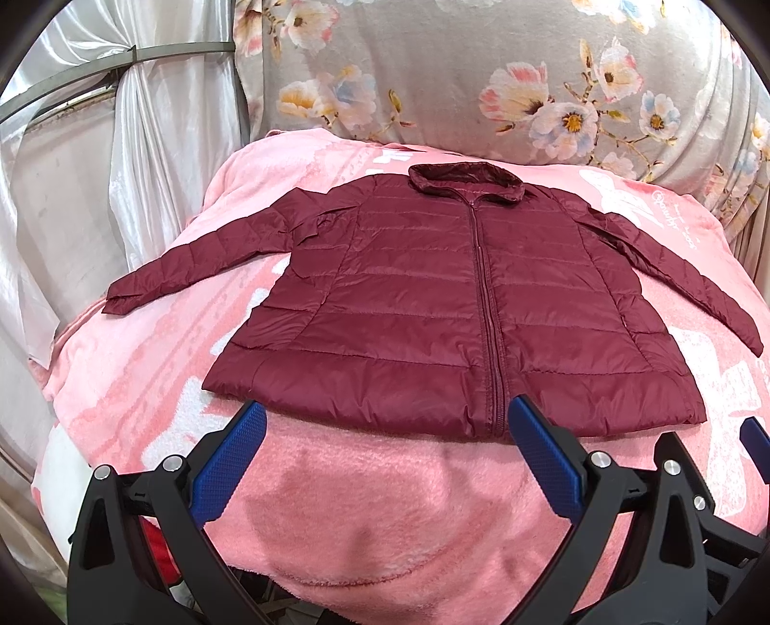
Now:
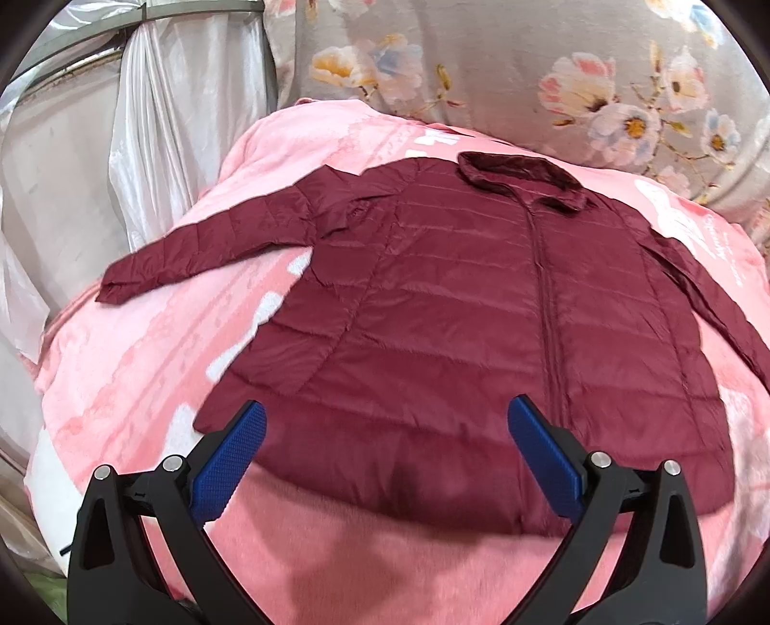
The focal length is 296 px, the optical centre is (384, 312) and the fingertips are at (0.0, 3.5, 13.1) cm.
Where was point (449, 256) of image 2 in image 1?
[400, 247]
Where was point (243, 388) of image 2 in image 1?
[242, 352]
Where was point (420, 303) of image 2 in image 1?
[377, 280]
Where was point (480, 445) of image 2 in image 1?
[427, 365]
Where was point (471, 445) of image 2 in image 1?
[420, 366]
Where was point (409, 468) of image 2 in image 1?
[373, 383]
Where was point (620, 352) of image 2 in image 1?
[553, 301]
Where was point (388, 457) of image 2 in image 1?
[356, 378]
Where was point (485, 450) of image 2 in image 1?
[432, 368]
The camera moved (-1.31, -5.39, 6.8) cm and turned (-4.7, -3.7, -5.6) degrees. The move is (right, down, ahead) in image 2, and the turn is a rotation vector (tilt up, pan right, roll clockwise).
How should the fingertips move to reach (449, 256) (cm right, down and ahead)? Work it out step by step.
Same point in image 1: (400, 247)
Lens distortion: small
Without the rotation = (400, 247) rotated by (4.7, 3.7, 5.6) degrees = (427, 223)
Disparity in y = 223 − 256 = -33 px
Pixels from centre = 223 − 312 = -89 px
Depth = (focal length × move down − pixels from centre × move ahead) / disparity = (296 × (-5.39) − (-89) × 6.8) / (-33) = (-1595.44 − (-605.2)) / (-33) = -990.24 / (-33) = 30.0 cm
Right of the camera ≈ 6.7 cm
Down from the camera ≈ -5.9 cm
Offset = (right, down, depth) − fingertips = (6.7, -5.9, 30.0) − (0.0, 3.5, 13.1) = (6.7, -9.4, 16.9) cm
Between the fingers? no
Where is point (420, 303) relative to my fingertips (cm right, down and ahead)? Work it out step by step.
Same point in image 1: (377, 280)
Lens distortion: small
Without the rotation = (377, 280) rotated by (4.7, 3.7, 5.6) degrees = (401, 256)
Disparity in y = 256 − 303 = -47 px
Pixels from centre = 256 − 312 = -56 px
Depth = (focal length × move down − pixels from centre × move ahead) / disparity = (296 × (-5.39) − (-56) × 6.8) / (-47) = (-1595.44 − (-380.8)) / (-47) = -1214.64 / (-47) = 25.8 cm
Right of the camera = (x − centre x) × depth / focal length = (420 − 384) × 25.8 / 296 = 3.1 cm
Down from the camera = (y − centre y) × depth / focal length = (303 − 312) × 25.8 / 296 = -0.8 cm
Offset = (right, down, depth) − fingertips = (3.1, -0.8, 25.8) − (0.0, 3.5, 13.1) = (3.1, -4.3, 12.7) cm
Between the fingers? no
